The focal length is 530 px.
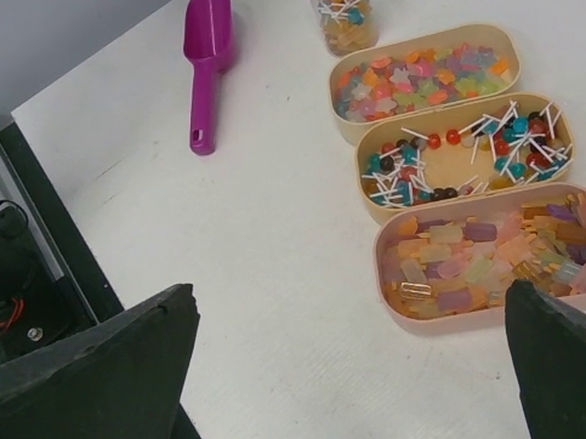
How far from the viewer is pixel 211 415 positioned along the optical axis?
0.449m

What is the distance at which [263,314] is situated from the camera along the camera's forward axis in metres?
0.481

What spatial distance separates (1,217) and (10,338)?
0.504ft

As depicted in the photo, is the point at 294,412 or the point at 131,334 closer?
the point at 131,334

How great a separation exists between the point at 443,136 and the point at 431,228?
111mm

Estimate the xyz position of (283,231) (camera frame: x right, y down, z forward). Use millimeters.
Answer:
(-8, 12, 520)

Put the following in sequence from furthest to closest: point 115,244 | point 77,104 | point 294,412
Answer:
point 77,104 → point 115,244 → point 294,412

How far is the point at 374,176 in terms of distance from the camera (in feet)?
1.585

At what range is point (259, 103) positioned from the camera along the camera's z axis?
2.027 feet

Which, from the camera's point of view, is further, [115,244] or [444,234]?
[115,244]

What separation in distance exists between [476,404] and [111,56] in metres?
0.642

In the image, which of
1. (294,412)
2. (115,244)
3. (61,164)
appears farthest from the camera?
(61,164)

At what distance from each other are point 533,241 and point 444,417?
6.35 inches

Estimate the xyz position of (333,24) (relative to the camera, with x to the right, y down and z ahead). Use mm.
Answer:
(46, -216, 584)

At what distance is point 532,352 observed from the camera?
0.120 meters

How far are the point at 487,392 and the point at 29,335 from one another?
0.434 metres

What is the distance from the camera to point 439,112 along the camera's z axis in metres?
0.481

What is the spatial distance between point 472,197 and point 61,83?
58.6 centimetres

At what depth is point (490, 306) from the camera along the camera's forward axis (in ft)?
1.294

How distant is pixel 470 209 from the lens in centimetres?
43.4

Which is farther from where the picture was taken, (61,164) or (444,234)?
(61,164)

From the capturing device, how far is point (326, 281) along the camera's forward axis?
1.563 feet

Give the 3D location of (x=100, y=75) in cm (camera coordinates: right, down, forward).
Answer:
(-25.3, -19.1, 73.2)
